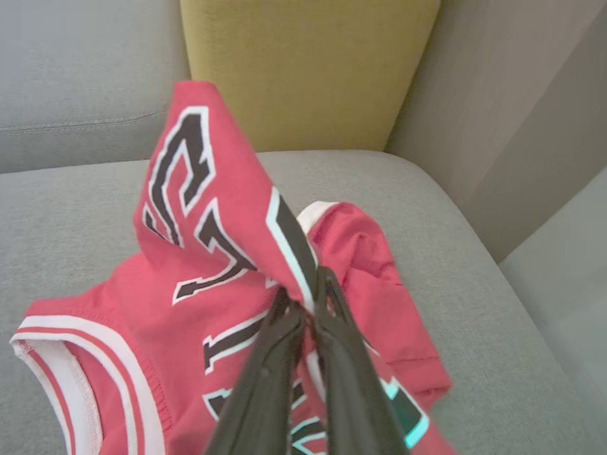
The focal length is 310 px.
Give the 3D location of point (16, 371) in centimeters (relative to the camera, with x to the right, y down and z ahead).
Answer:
(-18.8, 9.4, 19.1)

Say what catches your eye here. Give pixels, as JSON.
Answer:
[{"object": "garment", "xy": [216, 252]}]

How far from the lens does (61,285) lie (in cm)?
23.3

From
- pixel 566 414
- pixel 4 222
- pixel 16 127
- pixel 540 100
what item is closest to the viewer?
pixel 566 414

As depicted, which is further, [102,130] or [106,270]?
[102,130]

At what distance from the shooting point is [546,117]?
0.320 meters

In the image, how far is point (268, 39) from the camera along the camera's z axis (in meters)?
0.368

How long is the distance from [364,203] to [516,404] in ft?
0.741

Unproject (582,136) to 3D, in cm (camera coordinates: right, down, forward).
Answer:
(29.0, -9.5, 32.0)

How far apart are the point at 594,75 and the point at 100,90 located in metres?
0.596

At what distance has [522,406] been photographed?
0.220 metres

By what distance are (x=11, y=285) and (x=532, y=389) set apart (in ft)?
1.352

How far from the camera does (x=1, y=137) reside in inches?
16.28

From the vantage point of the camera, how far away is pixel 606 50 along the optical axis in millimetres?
269

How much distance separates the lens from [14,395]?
182 mm

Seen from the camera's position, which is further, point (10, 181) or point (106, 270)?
point (10, 181)

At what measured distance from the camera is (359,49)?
399mm

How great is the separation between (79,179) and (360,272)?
300 millimetres
